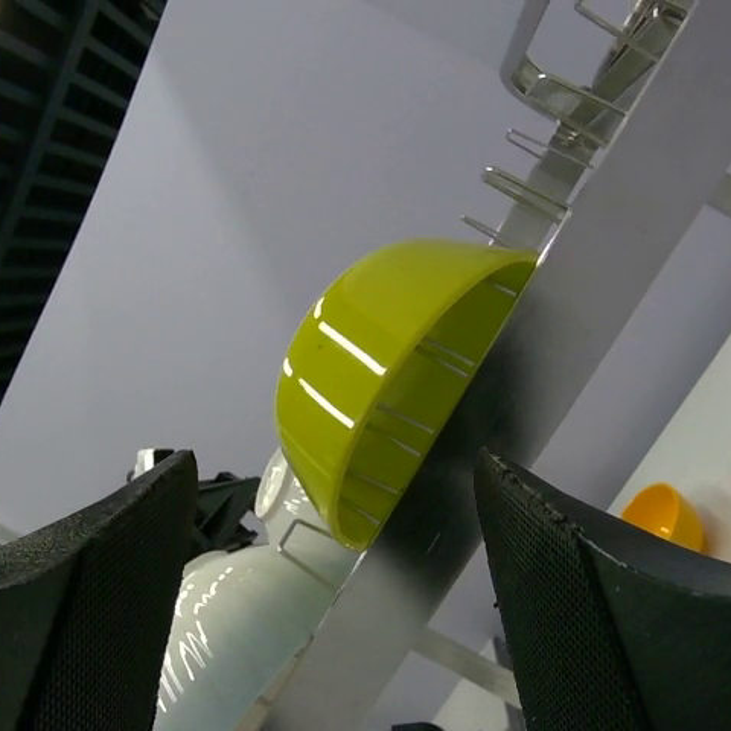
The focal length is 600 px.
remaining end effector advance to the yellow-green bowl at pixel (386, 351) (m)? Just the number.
0.029
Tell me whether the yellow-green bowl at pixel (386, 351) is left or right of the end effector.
right
